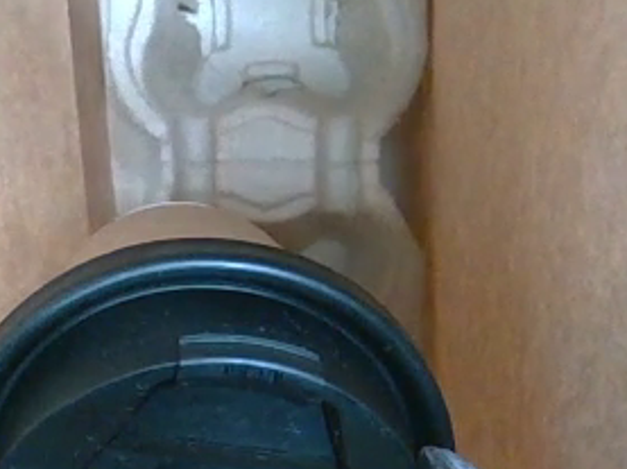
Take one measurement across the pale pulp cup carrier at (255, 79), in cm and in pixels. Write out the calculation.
Actual span ~ 10.1 cm
Opposite edges: (107, 79), (419, 79)
Span in pixels = 419 - 107 = 312 px
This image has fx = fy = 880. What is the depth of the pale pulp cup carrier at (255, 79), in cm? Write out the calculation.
Depth = focal length * actual span / span in pixels = 880 * 10.1 / 312 = 28.5 cm
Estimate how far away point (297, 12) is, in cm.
28.2
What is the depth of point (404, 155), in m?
0.281
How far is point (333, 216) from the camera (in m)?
0.288
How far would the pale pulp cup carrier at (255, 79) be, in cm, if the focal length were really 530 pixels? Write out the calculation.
Depth = focal length * actual span / span in pixels = 530 * 10.1 / 312 = 17.2 cm
